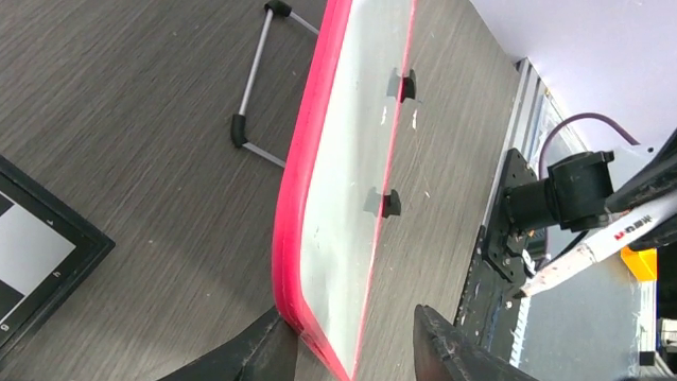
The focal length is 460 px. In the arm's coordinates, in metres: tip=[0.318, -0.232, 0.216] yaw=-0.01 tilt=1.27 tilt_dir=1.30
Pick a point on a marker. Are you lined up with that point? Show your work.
Marker: pixel (651, 213)
Going straight down, the gripper lands at: (158, 353)
Offset right in the image: about 0.093 m
Offset up in the image: about 0.040 m
Image right, in the arm's axes = (cos(yaw), sin(yaw)) = (cos(-0.01), sin(-0.01)) = (1.000, -0.010)
Image up, in the arm's axes = (-sin(yaw), cos(yaw)) = (0.010, 1.000)
Move = offset right * image right + offset up * image up = 0.093 * (1.000, -0.010) + 0.040 * (0.010, 1.000) = (0.093, 0.039) m
Target = tip + move = (0.318, -0.232) + (0.093, 0.039) = (0.411, -0.193) m
Distance to move = sqrt(0.093^2 + 0.039^2) = 0.101 m
Lined up (within 0.02 m)? 0.101 >= 0.02, so no
